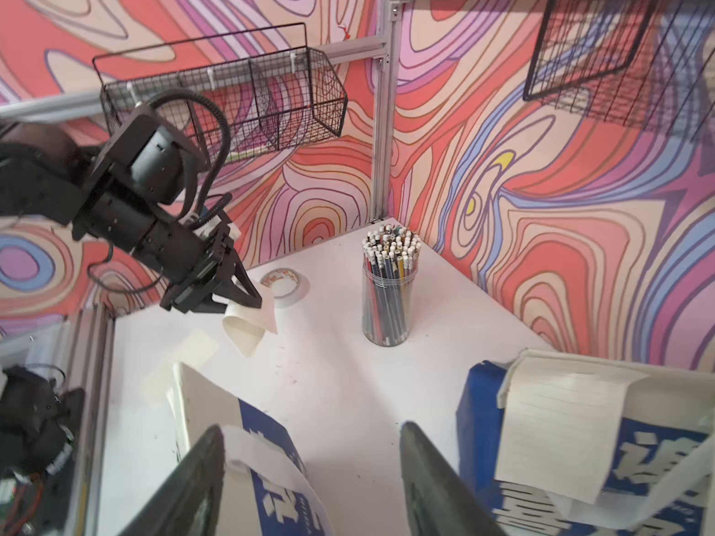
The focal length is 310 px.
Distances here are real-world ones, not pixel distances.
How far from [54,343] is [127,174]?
0.538m

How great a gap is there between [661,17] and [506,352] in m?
0.423

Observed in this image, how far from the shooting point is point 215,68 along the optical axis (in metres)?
0.494

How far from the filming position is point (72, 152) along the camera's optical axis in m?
0.238

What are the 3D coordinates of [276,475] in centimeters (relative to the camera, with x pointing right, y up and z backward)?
(-7.2, -16.8, -26.0)

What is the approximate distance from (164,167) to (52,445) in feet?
1.378

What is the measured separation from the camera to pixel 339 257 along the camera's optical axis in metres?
0.736

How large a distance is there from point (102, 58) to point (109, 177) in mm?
344

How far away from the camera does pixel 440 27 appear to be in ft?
1.853

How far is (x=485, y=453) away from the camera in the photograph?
0.329 metres

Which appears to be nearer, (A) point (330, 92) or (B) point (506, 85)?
(B) point (506, 85)

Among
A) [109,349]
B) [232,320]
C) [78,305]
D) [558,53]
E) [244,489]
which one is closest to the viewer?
[244,489]

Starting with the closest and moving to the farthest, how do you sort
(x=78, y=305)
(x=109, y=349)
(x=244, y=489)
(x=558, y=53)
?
(x=244, y=489)
(x=558, y=53)
(x=109, y=349)
(x=78, y=305)

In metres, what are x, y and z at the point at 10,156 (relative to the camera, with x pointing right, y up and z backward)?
(-0.264, 0.079, -0.196)

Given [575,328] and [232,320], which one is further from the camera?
[575,328]

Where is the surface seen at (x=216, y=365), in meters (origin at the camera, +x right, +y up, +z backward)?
(-0.253, -0.163, -0.519)

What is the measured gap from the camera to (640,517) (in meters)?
0.296

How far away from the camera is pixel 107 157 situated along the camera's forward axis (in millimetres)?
237

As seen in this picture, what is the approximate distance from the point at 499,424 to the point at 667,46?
0.394 m

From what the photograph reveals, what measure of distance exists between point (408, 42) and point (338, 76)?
0.150 meters

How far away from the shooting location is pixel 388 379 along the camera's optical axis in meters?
0.513

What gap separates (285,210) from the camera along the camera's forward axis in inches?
29.45

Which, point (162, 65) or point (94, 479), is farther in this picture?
point (162, 65)
